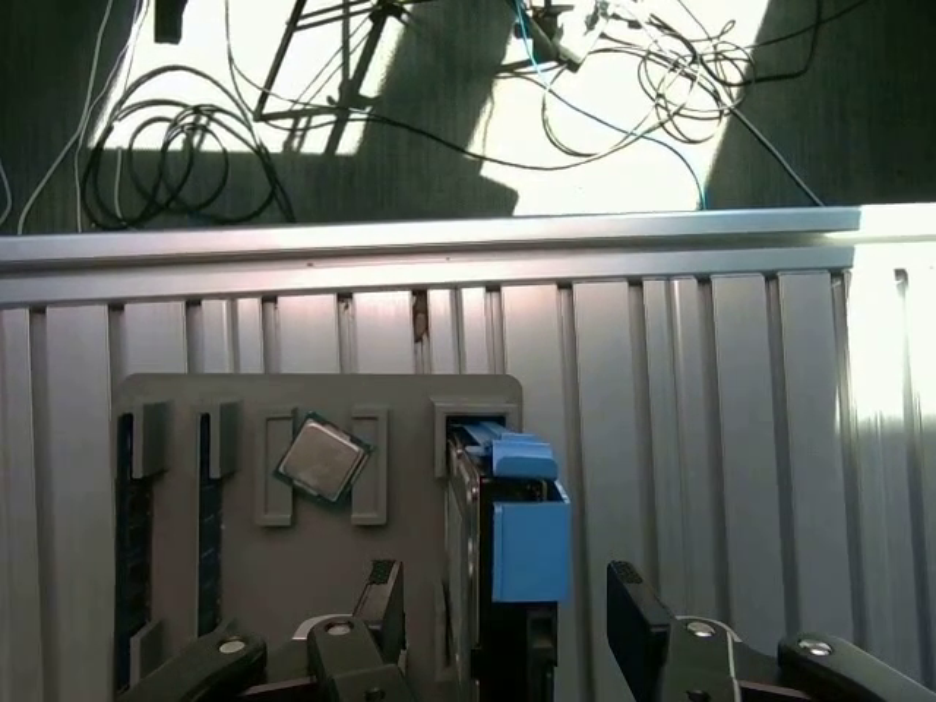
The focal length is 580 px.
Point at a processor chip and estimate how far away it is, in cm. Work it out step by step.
Position in the image: (312, 458)
Edge pixels: (290, 442), (356, 479)
Size in pixels = sqrt((356 - 290)^2 + (479 - 442)^2) = 76 px
Physical size ≈ 3.8 cm
Depth = focal length * physical size / size in pixels = 580 * 3.8 / 76 = 29.0 cm
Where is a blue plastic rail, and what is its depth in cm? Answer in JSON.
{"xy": [530, 544], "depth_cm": 15.3}
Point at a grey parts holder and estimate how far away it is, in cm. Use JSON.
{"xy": [190, 402], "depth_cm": 29.4}
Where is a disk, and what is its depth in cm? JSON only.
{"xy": [490, 585], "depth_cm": 15.5}
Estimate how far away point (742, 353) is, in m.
0.325
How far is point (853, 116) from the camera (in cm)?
120.7
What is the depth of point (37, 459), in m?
0.298
